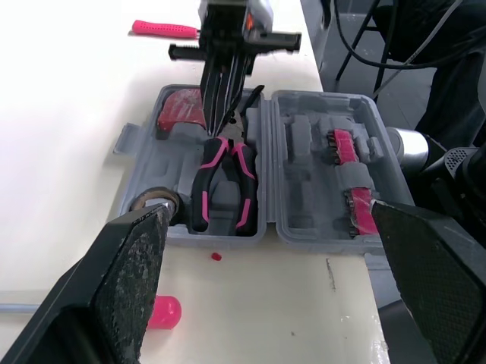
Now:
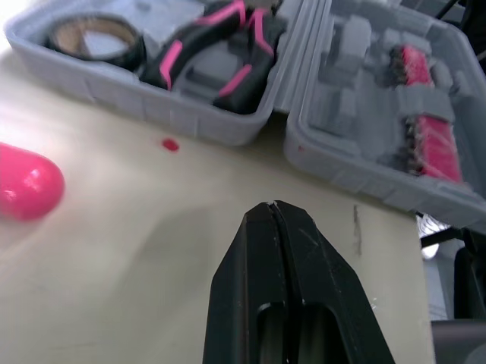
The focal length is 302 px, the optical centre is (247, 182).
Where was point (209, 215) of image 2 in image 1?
[252, 294]
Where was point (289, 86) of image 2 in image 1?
[271, 202]
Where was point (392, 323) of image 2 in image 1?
[357, 322]
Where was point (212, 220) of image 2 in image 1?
[254, 297]
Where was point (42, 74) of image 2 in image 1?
hidden
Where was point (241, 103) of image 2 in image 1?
[249, 226]
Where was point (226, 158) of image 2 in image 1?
[250, 256]
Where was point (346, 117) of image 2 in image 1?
[308, 205]
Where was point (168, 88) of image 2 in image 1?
[207, 228]
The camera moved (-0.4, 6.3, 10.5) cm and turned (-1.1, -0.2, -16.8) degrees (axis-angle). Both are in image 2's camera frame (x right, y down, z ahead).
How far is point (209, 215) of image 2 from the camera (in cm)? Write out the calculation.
In image 1: (252, 294)
Lens distortion: small
With the camera's turn undone = (252, 294) rotated by (1.1, 0.2, 16.8) degrees = (221, 284)
Shift in y = 284 - 215 = 69 px
Pixels from centre = 284 - 182 = 102 px
Depth = (focal length × move down - pixels from centre × move ahead) / shift = (302 × 6.3 - 102 × 10.5) / 69 = (1902.6 - 1071) / 69 = 831.6 / 69 = 12.1 cm
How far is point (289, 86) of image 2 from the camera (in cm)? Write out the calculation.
In image 1: (271, 202)
Lens distortion: small
With the camera's turn undone = (271, 202) rotated by (1.1, 0.2, 16.8) degrees = (266, 202)
Shift in y = 202 - 86 = 116 px
Pixels from centre = 202 - 182 = 20 px
Depth = (focal length × move down - pixels from centre × move ahead) / shift = (302 × 6.3 - 20 × 10.5) / 116 = (1902.6 - 210) / 116 = 1692.6 / 116 = 14.6 cm
